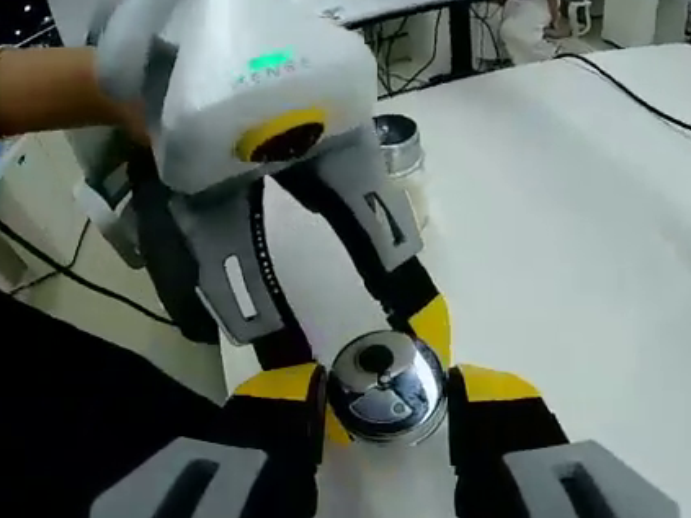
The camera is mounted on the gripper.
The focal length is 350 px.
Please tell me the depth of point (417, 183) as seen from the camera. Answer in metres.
0.230 metres.

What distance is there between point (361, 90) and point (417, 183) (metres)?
0.160 metres.

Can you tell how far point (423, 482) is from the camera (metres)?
0.159 metres.

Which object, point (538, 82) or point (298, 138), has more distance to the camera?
Point (538, 82).

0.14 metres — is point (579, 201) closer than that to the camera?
No.

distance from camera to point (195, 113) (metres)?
0.063 metres.

